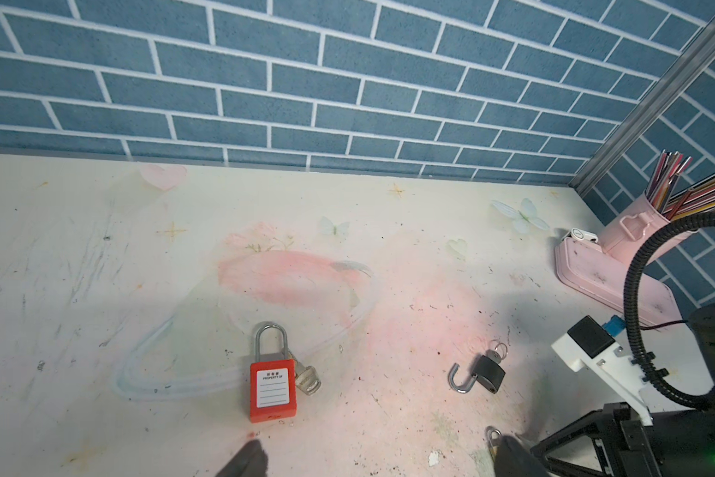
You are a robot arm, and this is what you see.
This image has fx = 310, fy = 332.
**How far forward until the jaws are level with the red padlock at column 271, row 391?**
0.144 meters

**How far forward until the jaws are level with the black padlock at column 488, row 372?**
0.210 meters

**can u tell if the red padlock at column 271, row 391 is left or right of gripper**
left

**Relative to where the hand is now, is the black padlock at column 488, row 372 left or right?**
right

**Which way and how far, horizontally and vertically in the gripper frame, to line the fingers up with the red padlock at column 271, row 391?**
left 0.092 meters; down 0.126 meters

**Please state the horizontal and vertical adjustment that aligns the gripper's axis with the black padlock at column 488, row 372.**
right 0.131 meters; down 0.170 meters

